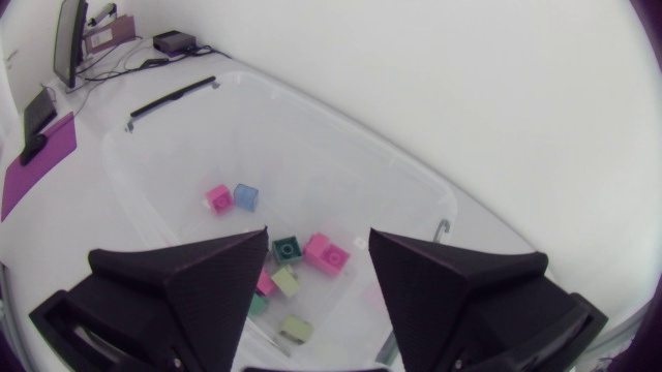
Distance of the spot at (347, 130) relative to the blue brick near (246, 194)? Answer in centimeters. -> 29.1
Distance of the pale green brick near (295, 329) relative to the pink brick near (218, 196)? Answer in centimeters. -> 19.6
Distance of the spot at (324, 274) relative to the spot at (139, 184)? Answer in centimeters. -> 33.4
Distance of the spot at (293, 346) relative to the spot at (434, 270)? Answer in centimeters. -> 24.3
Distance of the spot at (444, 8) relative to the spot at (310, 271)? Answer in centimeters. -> 48.3
